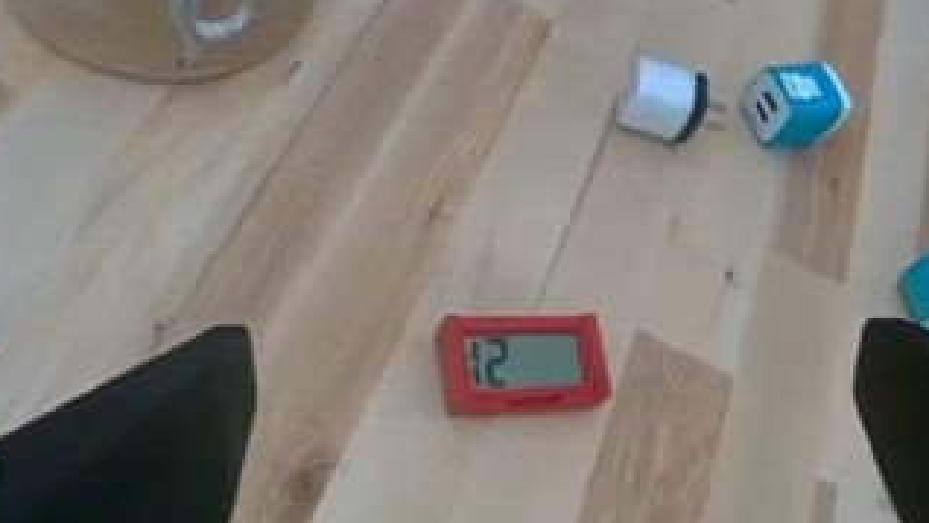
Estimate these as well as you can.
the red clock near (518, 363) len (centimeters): 6.3
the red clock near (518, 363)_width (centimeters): 3.7
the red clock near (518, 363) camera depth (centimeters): 36.4
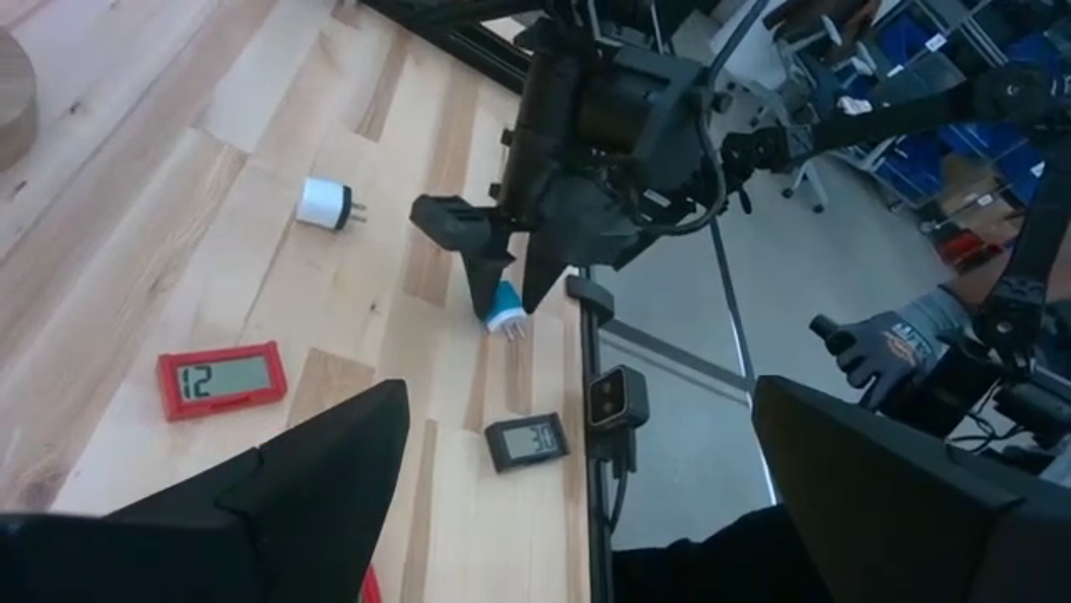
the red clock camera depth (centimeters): 31.6
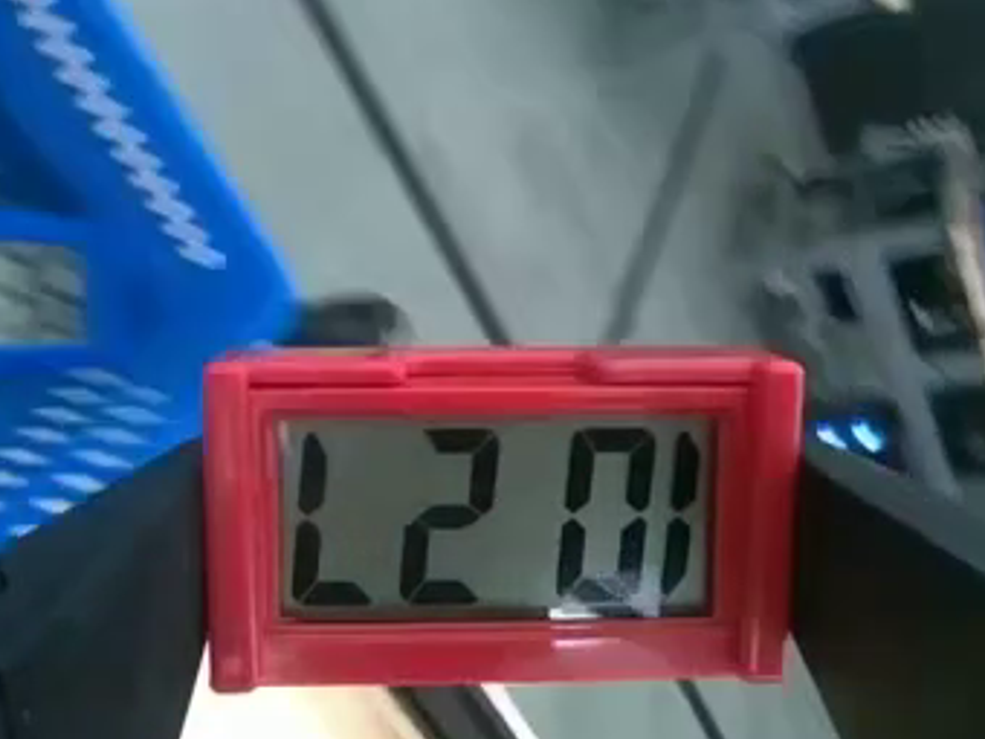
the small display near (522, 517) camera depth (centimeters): 9.1
